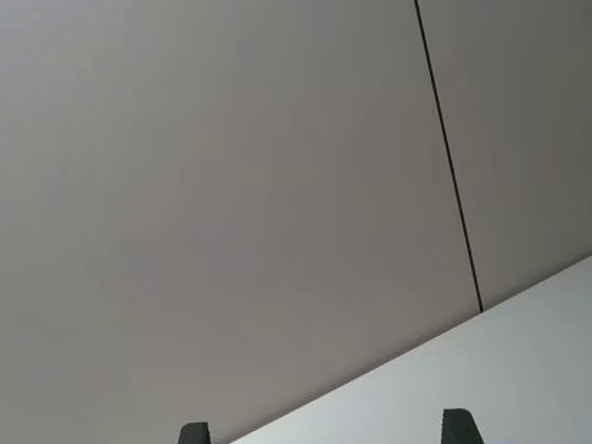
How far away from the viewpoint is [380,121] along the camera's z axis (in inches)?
22.97

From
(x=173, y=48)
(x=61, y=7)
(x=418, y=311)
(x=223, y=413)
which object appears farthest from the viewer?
(x=418, y=311)

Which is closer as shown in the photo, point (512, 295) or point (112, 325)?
point (112, 325)

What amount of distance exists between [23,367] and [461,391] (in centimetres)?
40.2

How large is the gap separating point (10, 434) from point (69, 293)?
0.427 ft

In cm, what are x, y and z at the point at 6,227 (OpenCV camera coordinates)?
(-23.6, 0.5, 45.9)

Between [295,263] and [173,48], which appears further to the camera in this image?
[295,263]

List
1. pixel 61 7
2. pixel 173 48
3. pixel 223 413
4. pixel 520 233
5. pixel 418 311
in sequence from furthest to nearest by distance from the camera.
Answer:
pixel 520 233 > pixel 418 311 > pixel 223 413 > pixel 173 48 > pixel 61 7

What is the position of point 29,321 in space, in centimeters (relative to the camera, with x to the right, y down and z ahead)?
(-22.4, 8.3, 47.0)

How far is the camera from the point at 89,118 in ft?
1.562

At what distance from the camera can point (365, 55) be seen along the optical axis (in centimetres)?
56.9

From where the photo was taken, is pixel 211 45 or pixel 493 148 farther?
pixel 493 148

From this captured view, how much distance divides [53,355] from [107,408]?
0.231ft

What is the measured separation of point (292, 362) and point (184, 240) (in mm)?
173

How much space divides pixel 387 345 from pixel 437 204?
16.6 centimetres

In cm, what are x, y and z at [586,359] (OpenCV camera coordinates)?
(28.3, 13.4, 54.3)

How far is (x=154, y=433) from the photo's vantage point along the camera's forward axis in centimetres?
52.8

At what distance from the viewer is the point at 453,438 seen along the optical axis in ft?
0.547

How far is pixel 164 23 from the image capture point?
49.1cm

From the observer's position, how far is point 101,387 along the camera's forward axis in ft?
1.645

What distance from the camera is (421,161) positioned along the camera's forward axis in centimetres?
61.0

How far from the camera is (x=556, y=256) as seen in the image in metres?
0.712

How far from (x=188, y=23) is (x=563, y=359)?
476mm
